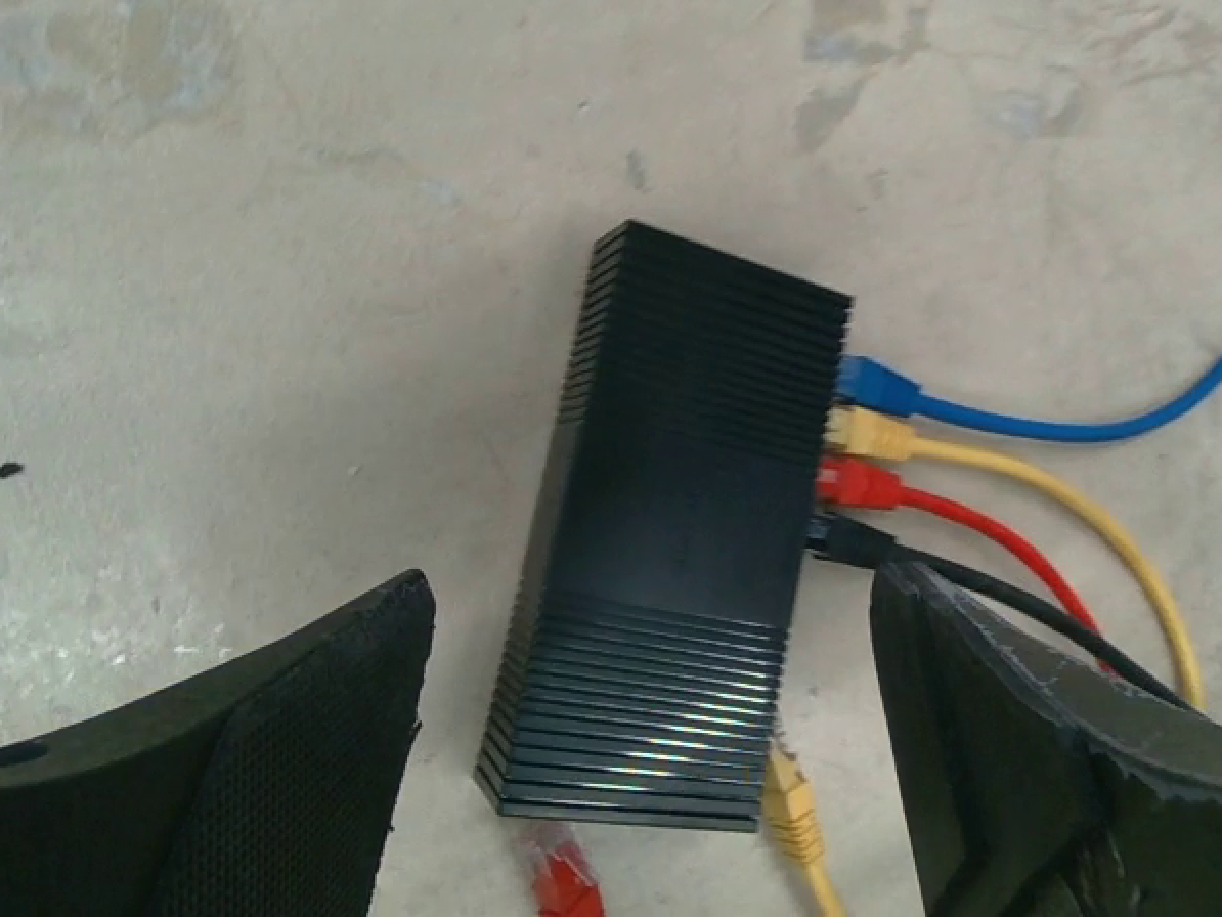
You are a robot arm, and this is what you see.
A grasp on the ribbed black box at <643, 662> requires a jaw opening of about 6.7 centimeters.
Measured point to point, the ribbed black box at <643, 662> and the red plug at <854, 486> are 7.7 centimeters apart.
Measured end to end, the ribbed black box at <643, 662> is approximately 13.7 centimeters.
